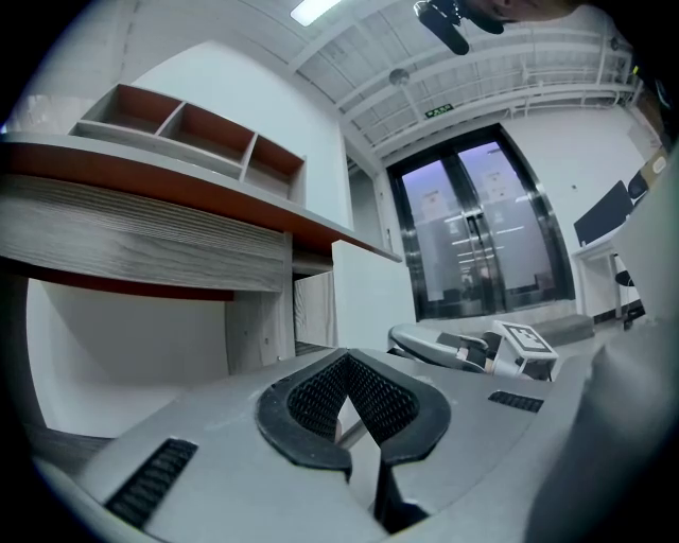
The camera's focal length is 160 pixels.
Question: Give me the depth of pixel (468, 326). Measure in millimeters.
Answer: Looks like 1427 millimeters.

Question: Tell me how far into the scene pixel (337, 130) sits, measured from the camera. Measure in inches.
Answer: 49 inches, roughly.

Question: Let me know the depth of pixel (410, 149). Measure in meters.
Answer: That's 2.04 meters.

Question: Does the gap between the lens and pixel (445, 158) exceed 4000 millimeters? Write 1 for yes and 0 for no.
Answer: 0

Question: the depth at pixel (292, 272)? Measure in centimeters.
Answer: 20 centimeters or so.

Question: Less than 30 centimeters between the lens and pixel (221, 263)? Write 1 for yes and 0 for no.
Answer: 1

